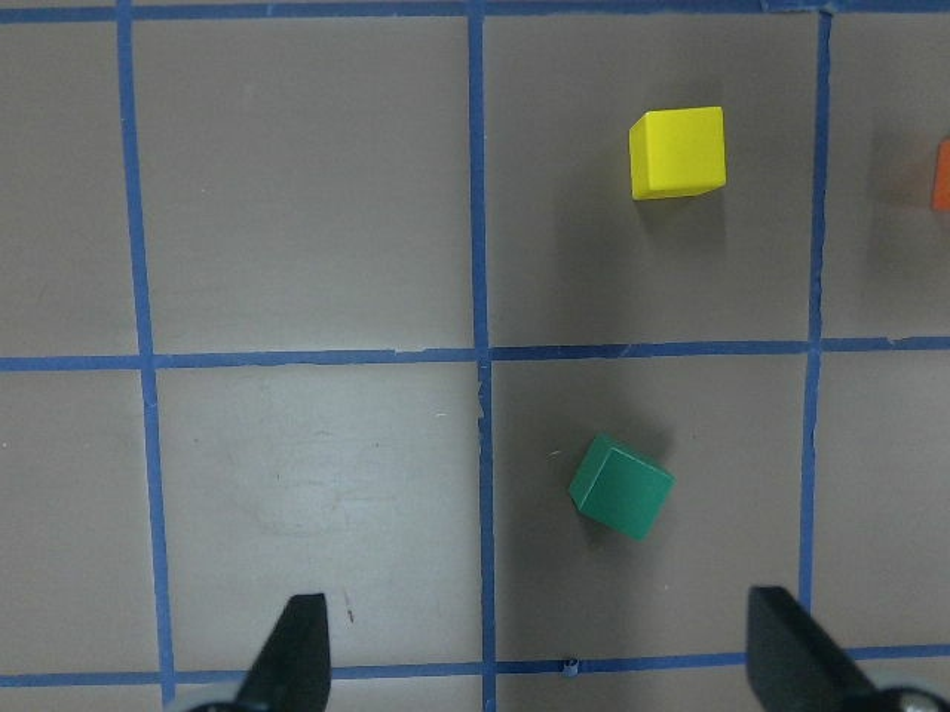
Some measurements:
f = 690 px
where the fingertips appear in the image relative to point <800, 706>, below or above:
above
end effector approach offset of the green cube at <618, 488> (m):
0.29
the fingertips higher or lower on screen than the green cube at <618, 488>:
lower
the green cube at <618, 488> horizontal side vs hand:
right
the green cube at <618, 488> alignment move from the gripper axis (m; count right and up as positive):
[0.08, -0.06]
